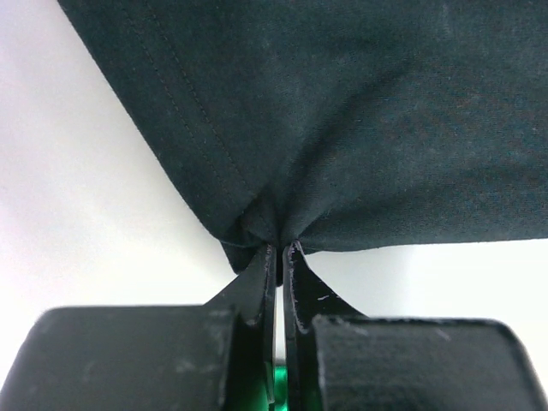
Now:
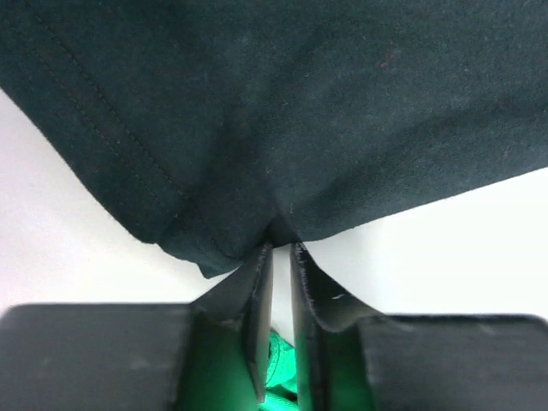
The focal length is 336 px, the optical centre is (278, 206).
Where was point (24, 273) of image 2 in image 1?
[73, 275]
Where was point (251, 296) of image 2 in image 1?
on the gripper
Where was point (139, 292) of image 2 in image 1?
hidden
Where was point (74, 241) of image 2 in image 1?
[129, 255]
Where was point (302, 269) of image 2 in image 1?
on the gripper
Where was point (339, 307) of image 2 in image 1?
on the gripper
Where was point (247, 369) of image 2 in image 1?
on the gripper
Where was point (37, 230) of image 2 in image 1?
[98, 240]
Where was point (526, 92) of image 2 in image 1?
out of view
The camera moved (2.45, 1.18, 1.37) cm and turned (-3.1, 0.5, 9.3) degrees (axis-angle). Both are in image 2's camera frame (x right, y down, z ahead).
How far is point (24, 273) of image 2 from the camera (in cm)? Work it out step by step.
Match in image 1: (73, 275)
Lens distortion: small
Corrected for the turn = (73, 275) rotated by (3.1, -0.5, -9.3) degrees = (84, 289)
Disparity in x = 84 − 24 = 60 px
Pixels from centre = 84 − 278 = -194 px
Depth = (focal length × move right − pixels from centre × move ahead) / disparity = (336 × 2.45 − (-194) × 1.37) / 60 = (823.2 − (-265.78)) / 60 = 1088.98 / 60 = 18.1 cm
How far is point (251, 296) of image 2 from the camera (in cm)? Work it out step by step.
Match in image 1: it moves with the camera, so can't triangulate
Depth ≈ 8.5 cm
